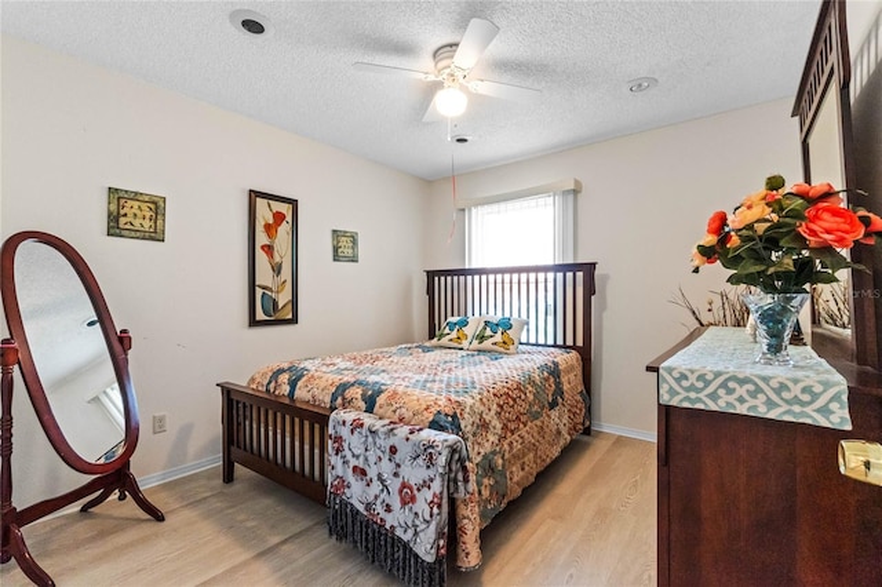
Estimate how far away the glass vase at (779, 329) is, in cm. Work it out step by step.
Endpoints: (776, 293), (776, 365)
Physical span ≈ 17.0 cm
Span in pixels = 365 − 293 = 72 px
Focal length ≈ 400 px
Depth = focal length × physical span / span in pixels = 400 × 17.0 / 72 = 94.4 cm
